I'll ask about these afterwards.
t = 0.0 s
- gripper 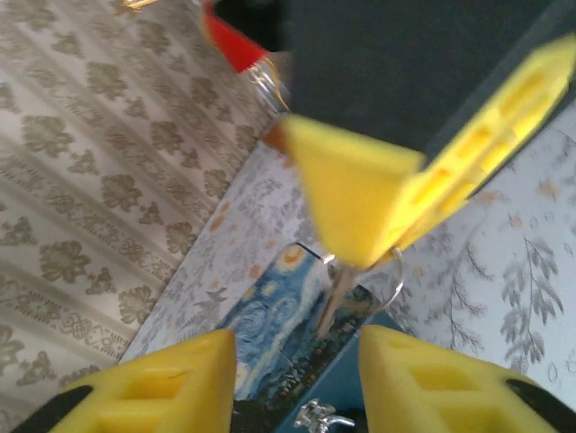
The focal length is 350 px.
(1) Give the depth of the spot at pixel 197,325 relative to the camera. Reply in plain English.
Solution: The spot at pixel 197,325 lies at roughly 0.485 m from the camera.
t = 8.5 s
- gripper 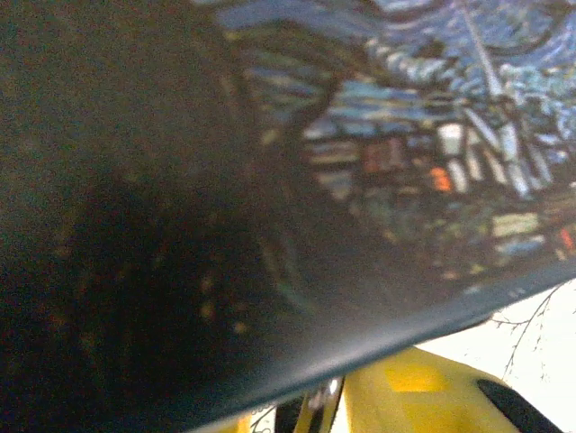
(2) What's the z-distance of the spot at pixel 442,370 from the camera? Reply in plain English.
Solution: The spot at pixel 442,370 lies at roughly 0.067 m from the camera.
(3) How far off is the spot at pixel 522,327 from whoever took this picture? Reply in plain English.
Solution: From the lens, the spot at pixel 522,327 is about 0.141 m away.
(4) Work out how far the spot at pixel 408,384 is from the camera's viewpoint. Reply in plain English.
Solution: The camera is separated from the spot at pixel 408,384 by 0.073 m.
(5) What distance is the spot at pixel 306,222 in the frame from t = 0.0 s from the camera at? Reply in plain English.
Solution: The camera is separated from the spot at pixel 306,222 in the frame from t = 0.0 s by 0.479 m.
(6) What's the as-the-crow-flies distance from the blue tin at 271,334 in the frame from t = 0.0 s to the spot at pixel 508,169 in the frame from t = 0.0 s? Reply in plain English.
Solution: The segment joining the blue tin at 271,334 in the frame from t = 0.0 s and the spot at pixel 508,169 in the frame from t = 0.0 s has a length of 0.263 m.
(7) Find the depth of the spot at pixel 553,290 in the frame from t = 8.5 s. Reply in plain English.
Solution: The camera sees the spot at pixel 553,290 in the frame from t = 8.5 s at a depth of 0.154 m.
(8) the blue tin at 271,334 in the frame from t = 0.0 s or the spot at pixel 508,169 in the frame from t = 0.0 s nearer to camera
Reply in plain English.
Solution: The blue tin at 271,334 in the frame from t = 0.0 s and the spot at pixel 508,169 in the frame from t = 0.0 s differ in depth, and the closer of them is the blue tin at 271,334 in the frame from t = 0.0 s.
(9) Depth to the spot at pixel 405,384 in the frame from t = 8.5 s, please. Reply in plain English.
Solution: The estimated depth of the spot at pixel 405,384 in the frame from t = 8.5 s from the camera is 0.073 m.
